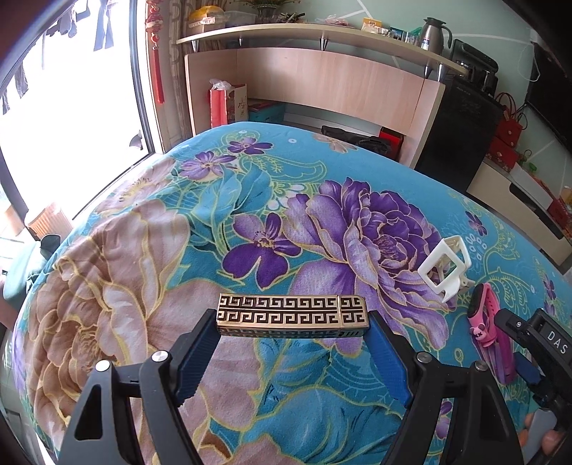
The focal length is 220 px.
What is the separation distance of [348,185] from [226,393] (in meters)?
0.248

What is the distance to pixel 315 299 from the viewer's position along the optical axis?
4.49 inches

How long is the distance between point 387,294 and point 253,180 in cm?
18.6

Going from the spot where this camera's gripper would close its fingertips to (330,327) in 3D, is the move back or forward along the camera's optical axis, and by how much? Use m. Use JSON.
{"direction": "back", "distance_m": 0.029}

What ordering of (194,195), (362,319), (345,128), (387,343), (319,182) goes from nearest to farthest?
(387,343)
(362,319)
(194,195)
(319,182)
(345,128)

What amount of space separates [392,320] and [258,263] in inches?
4.60

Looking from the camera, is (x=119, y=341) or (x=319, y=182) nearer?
(x=119, y=341)

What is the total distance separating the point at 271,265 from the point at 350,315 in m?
0.083

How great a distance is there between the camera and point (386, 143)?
1.071 m

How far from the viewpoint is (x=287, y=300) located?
0.114m

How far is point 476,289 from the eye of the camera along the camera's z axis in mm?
168

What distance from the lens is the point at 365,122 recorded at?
1.190 meters

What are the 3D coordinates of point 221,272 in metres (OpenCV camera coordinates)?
(-0.054, 0.016, 0.166)

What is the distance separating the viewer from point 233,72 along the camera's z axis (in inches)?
40.63

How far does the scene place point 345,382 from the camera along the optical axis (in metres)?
0.123

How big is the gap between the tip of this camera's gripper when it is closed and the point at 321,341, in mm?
37

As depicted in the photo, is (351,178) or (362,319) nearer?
(362,319)

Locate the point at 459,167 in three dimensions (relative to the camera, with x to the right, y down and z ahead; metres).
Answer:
(0.909, -0.456, 0.851)

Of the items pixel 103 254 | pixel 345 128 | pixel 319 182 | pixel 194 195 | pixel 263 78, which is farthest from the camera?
pixel 345 128

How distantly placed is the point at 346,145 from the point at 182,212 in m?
0.280

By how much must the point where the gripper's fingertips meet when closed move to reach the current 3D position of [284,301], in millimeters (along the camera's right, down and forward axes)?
(-3, -9, -17)

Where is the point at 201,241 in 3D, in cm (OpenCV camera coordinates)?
(-7.5, -0.9, 17.5)

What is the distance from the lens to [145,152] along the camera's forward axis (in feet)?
3.790

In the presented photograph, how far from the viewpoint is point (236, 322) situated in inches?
4.05

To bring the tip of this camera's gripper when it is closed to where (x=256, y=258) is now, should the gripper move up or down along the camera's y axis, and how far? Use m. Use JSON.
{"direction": "up", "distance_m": 0.030}

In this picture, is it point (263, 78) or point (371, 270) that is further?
point (263, 78)

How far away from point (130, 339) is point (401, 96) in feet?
4.552
